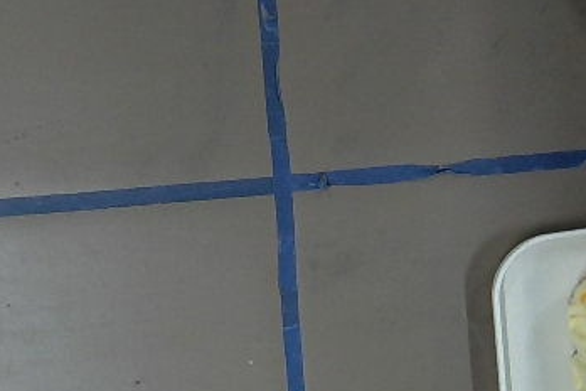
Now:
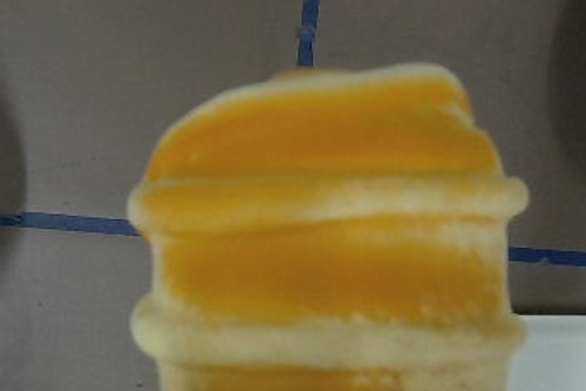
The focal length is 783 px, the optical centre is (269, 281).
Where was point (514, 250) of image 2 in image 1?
[549, 156]
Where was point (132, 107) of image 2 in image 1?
[72, 58]
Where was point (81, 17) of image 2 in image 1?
out of view
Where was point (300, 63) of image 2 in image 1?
out of view
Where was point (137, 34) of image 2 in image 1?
out of view
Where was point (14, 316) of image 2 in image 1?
out of view
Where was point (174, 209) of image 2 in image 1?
moved
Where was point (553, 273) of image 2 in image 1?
out of view
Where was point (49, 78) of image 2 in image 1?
out of view
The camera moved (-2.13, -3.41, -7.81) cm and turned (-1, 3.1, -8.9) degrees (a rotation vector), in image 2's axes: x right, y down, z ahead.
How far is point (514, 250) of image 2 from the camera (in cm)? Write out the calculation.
In image 1: (549, 156)
Lens distortion: small
With the camera's turn undone = (549, 156) rotated by (1, -3.1, 8.9) degrees = (519, 185)
Parallax in y = 185 - 250 = -65 px
Pixels from centre = 185 - 281 = -96 px
Depth = (focal length * move down - pixels from centre * move ahead) / parallax = (783 * (-3.41) - (-96) * (-7.81)) / (-65) = (-2670.03 - 749.76) / (-65) = -3419.79 / (-65) = 52.6 cm
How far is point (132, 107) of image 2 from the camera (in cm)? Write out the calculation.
In image 1: (72, 58)
Lens distortion: small
With the camera's turn undone = (72, 58) rotated by (1, -3.1, 8.9) degrees = (64, 8)
Parallax in y = 8 - 107 = -99 px
Pixels from centre = 8 - 281 = -273 px
Depth = (focal length * move down - pixels from centre * move ahead) / parallax = (783 * (-3.41) - (-273) * (-7.81)) / (-99) = (-2670.03 - 2132.13) / (-99) = -4802.16 / (-99) = 48.5 cm
